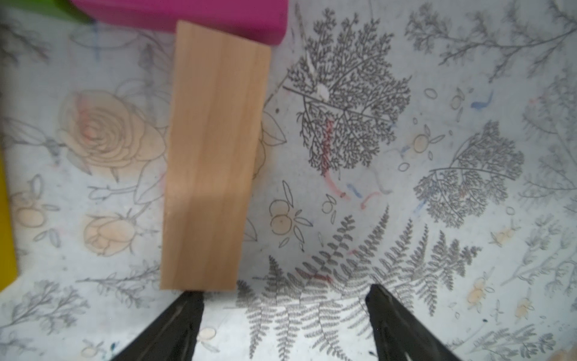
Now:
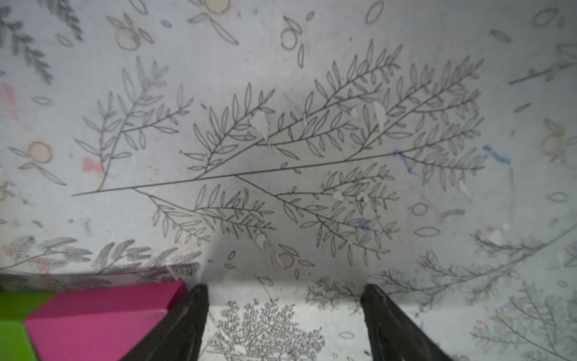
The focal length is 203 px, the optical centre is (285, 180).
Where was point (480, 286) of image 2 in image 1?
[540, 56]
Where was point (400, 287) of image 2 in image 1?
[486, 38]
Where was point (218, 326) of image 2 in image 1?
[306, 46]
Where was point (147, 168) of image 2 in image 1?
out of view
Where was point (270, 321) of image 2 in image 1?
[364, 54]
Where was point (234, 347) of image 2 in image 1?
[318, 86]
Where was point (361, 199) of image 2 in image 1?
out of view
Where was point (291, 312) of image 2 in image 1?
[388, 46]
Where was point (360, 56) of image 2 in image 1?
out of view
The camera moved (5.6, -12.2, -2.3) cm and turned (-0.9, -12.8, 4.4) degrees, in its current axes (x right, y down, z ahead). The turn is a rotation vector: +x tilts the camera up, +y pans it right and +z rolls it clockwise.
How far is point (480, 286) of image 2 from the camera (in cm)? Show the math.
In image 1: (540, 56)
Lens distortion: small, but non-square pixels can throw off triangulation
Estimated depth ≈ 9.8 cm
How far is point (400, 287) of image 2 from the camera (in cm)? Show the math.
In image 1: (486, 38)
Lens distortion: small, but non-square pixels can throw off triangulation
Estimated depth ≈ 9.7 cm
